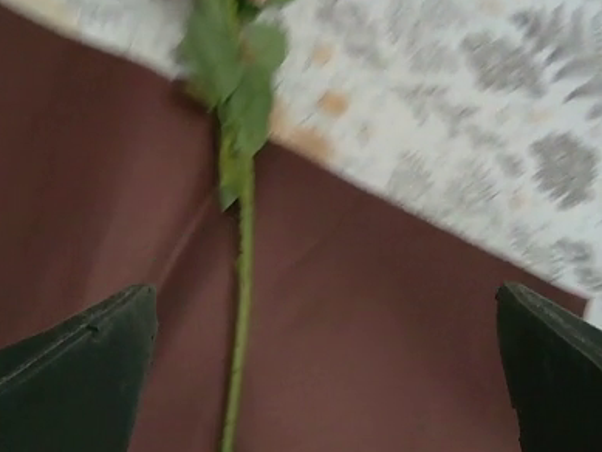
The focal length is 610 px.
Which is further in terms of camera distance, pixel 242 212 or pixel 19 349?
pixel 242 212

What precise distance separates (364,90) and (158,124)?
141 mm

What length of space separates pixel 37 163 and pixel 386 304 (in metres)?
0.219

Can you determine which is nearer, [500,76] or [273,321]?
[273,321]

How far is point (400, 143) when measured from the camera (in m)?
0.410

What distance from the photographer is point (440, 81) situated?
1.423ft

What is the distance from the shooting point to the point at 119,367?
0.414 feet

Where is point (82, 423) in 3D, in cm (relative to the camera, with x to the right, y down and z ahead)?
(-3.8, 3.4, 10.8)

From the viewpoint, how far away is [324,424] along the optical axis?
1.126 feet

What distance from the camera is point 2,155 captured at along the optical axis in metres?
0.344

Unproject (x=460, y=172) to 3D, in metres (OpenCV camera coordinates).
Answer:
(0.110, -0.037, 0.414)

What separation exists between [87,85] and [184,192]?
0.289 ft

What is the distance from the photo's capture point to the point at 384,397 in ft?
1.167

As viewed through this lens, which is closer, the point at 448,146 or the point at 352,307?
the point at 352,307

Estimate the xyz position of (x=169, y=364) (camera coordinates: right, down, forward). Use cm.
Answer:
(-7.1, 7.5, 33.2)

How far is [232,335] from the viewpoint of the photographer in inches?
13.59

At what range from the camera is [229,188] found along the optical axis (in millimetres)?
358

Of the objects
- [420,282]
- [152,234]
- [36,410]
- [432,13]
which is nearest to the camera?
[36,410]

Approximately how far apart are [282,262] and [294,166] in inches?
2.49

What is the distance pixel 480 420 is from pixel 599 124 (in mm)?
249

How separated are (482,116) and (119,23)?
0.255m

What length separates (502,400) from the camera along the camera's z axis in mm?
371

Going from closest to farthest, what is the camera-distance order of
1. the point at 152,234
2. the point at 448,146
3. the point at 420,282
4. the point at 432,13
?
the point at 152,234 → the point at 420,282 → the point at 448,146 → the point at 432,13
